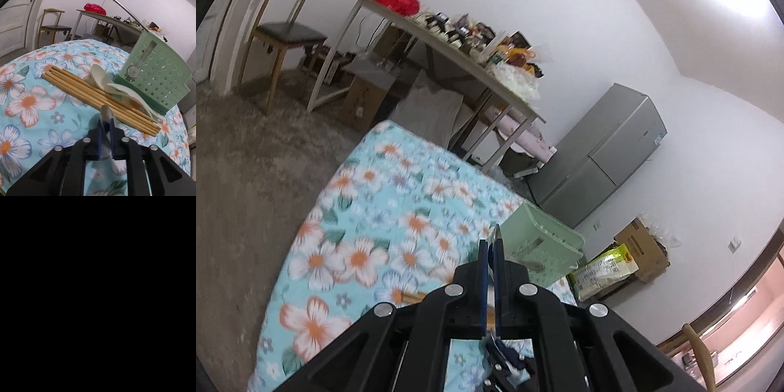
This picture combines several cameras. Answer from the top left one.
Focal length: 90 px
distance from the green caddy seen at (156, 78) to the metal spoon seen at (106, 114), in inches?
about 5.3 inches

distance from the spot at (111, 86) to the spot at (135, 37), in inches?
about 74.8 inches

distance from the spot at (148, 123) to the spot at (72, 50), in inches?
about 11.0 inches

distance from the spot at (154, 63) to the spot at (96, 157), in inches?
about 7.1 inches

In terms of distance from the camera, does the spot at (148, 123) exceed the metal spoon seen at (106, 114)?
yep

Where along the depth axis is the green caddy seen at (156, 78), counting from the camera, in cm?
about 16.3 centimetres

